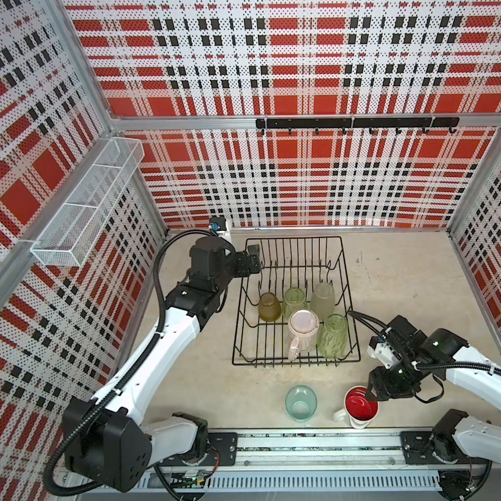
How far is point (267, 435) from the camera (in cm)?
78.0
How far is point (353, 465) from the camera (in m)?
0.729
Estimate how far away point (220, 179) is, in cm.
110.5
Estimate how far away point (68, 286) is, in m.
0.763
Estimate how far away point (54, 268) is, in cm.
71.9
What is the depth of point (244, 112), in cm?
91.3
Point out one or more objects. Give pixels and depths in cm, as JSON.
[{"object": "clear green glass tumbler", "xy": [333, 334], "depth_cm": 78.6}, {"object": "teal glass cup", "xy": [301, 401], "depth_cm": 81.6}, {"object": "aluminium base rail", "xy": [329, 465], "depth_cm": 73.7}]
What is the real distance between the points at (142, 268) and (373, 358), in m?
0.879
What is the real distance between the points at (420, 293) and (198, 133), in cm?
89.6
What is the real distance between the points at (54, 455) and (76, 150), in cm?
72.7
